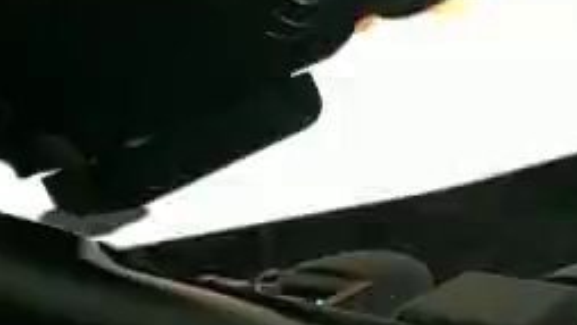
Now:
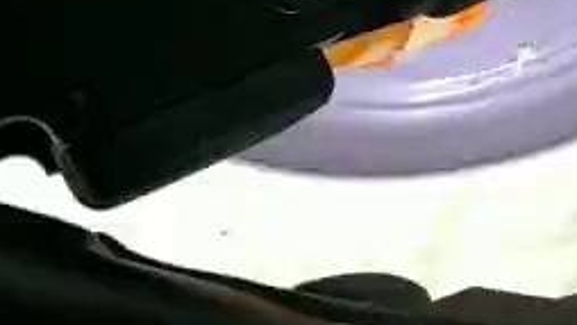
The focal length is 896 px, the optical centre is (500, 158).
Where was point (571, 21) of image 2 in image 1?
out of view
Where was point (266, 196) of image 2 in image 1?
out of view
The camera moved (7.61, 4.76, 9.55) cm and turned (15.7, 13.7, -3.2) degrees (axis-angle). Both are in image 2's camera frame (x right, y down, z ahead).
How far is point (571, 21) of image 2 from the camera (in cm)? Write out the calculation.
In image 1: out of view, so can't triangulate
Depth by eye ≈ 27.1 cm
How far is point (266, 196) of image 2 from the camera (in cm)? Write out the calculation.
In image 1: out of view, so can't triangulate
Depth by eye ≈ 33.3 cm
